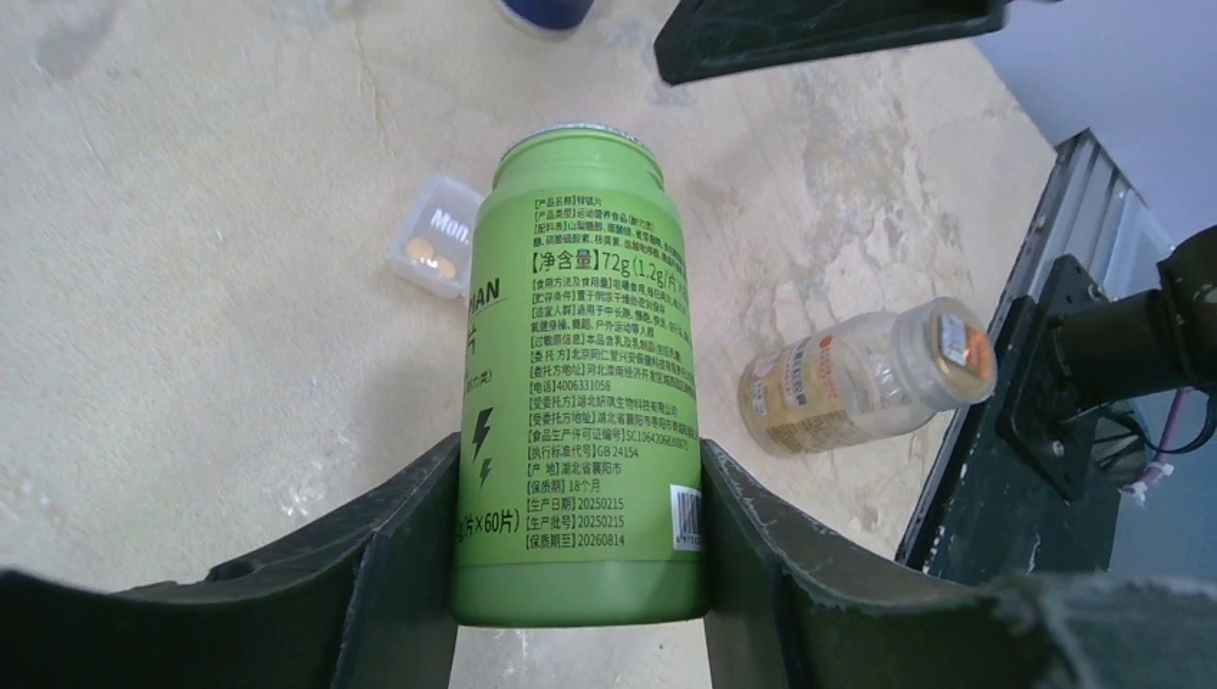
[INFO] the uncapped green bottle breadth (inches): 1.8
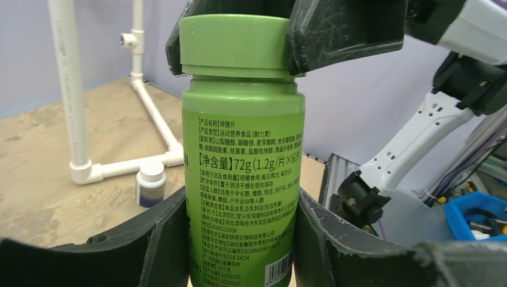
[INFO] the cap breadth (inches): 0.7
